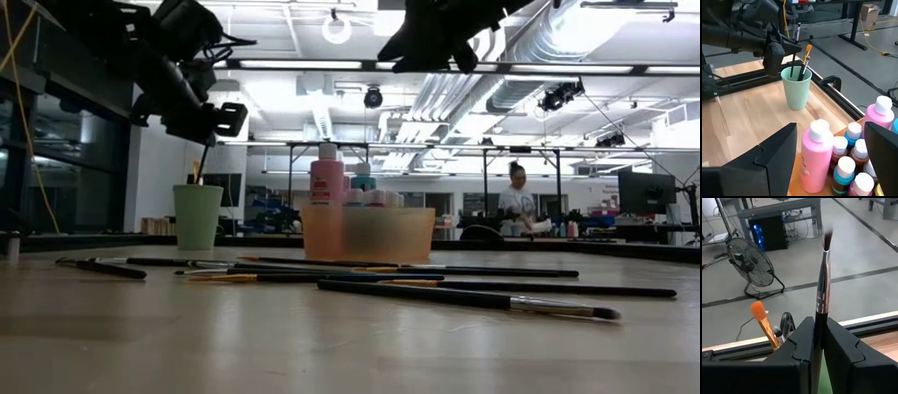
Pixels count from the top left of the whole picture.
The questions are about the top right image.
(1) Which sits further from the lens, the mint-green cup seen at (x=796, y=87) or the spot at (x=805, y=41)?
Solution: The spot at (x=805, y=41).
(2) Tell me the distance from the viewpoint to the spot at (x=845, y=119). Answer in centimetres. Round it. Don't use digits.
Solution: Forty-nine centimetres.
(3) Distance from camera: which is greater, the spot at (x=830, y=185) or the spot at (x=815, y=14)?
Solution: The spot at (x=815, y=14).
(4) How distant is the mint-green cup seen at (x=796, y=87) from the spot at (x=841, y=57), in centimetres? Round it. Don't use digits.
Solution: Two hundred forty-two centimetres.
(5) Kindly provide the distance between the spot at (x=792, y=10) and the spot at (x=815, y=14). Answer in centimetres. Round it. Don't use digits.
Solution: One hundred sixteen centimetres.
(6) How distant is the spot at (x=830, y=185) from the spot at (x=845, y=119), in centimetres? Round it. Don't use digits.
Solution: Twenty centimetres.
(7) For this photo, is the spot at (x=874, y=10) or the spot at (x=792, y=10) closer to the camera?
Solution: The spot at (x=792, y=10).
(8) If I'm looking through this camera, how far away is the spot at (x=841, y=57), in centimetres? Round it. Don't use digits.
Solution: Two hundred seventy-one centimetres.
